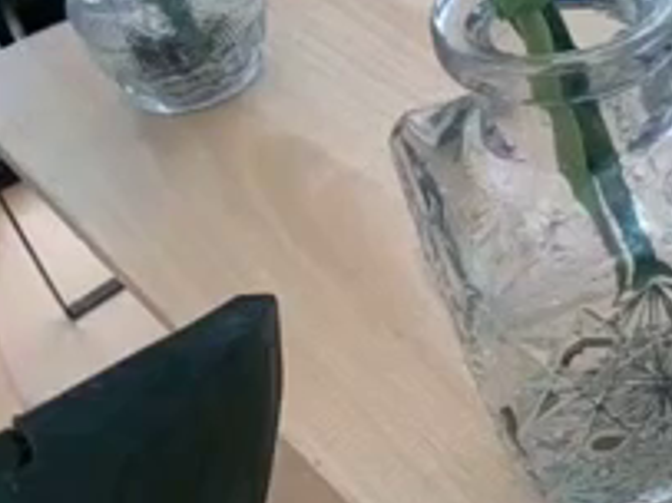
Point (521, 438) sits 21.6cm from the camera.
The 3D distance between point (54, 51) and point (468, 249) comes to 34.8cm.
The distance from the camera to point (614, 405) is 20.2cm.
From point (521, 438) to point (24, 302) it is 44.5cm.
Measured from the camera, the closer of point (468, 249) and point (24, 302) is point (468, 249).
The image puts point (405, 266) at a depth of 33.0cm.
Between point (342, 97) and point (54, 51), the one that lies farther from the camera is point (54, 51).
